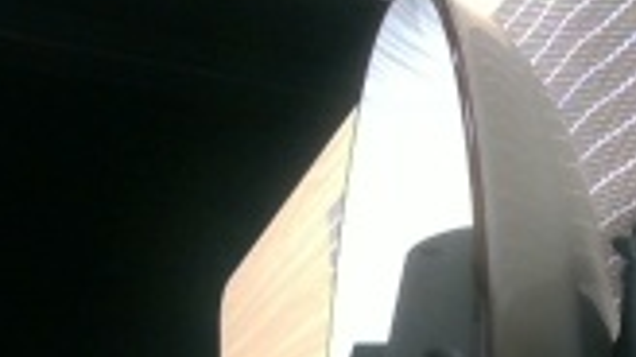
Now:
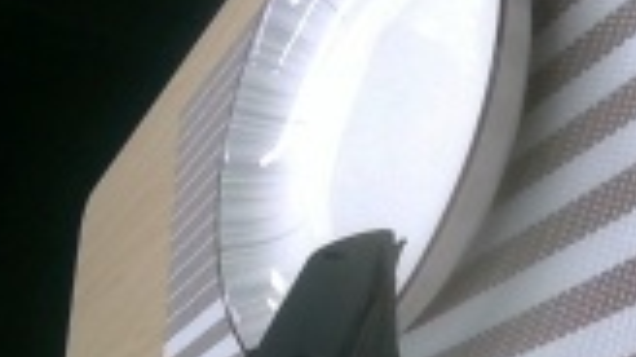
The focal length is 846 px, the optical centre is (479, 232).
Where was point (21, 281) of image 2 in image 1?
[156, 333]
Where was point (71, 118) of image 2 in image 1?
[184, 164]
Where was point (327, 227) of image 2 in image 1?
out of view
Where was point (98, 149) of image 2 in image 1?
[213, 192]
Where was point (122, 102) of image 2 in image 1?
[230, 142]
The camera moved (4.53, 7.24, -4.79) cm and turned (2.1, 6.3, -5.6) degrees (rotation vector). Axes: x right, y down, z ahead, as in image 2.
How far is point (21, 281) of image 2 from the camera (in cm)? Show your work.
Same point in image 1: (156, 333)
Lens distortion: small
With the camera's turn undone = (156, 333) rotated by (-2.1, -6.3, 5.6) degrees = (32, 332)
Shift in y = 332 - 281 = 51 px
Pixels from centre = 332 - 232 = 100 px
Depth = (focal length * move down - pixels from centre * move ahead) / shift = (846 * 7.24 - 100 * (-4.79)) / 51 = (6125.04 - (-479)) / 51 = 6604.04 / 51 = 129.5 cm
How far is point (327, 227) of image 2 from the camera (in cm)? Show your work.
Same point in image 1: out of view, so can't triangulate
Depth ~ 32.1 cm
